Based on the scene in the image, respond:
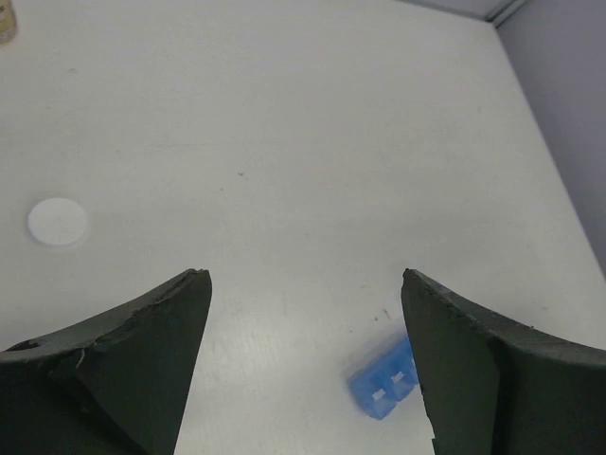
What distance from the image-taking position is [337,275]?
1.287 ft

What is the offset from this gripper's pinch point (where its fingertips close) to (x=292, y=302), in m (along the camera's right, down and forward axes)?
(-0.011, 0.051, 0.210)

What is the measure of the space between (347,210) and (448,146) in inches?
8.99

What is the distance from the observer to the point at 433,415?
0.361 ft

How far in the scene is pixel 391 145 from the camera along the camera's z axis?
49.1 cm

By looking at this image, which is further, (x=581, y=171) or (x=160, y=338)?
(x=581, y=171)

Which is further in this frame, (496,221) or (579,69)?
(579,69)

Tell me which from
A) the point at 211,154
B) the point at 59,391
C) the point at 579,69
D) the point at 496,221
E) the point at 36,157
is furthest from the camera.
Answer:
the point at 579,69

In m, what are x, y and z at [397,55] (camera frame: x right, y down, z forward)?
(0.142, -0.266, 0.559)

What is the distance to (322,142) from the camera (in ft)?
1.44

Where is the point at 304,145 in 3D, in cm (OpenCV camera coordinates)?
(0.1, -9.8, 42.5)

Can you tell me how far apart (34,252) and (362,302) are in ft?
0.97

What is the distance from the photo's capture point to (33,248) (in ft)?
0.91

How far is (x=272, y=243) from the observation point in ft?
1.21

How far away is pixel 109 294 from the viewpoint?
29.1 cm

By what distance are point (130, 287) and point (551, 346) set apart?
29.6cm

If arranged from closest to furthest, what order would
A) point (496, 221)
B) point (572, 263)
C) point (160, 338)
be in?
point (160, 338) → point (496, 221) → point (572, 263)

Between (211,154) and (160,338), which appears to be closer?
(160,338)

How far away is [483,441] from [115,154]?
34.0 centimetres

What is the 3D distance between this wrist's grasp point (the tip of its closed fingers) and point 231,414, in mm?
213

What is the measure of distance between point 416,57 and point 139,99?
0.43m

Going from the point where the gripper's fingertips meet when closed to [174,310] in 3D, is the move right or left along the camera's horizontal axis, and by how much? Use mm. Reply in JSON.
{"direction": "left", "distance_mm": 39}

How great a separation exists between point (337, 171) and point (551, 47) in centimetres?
56.0

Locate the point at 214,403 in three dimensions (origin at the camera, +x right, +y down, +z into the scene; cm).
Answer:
(-7.3, 14.0, 30.1)

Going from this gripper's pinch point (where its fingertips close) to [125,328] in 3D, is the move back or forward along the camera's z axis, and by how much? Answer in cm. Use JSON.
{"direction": "back", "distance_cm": 6.5}

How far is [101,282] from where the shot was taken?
29.1 centimetres

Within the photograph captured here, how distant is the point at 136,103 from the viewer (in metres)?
0.35
